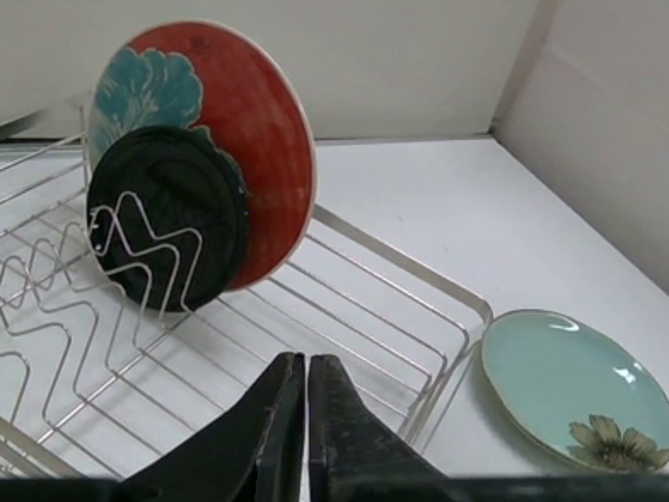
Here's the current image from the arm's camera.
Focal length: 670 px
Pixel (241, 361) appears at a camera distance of 54.6 centimetres.
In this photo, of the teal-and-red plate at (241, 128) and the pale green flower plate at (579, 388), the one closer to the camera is the teal-and-red plate.
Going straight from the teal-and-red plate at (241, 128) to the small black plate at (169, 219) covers 9.0 centimetres.
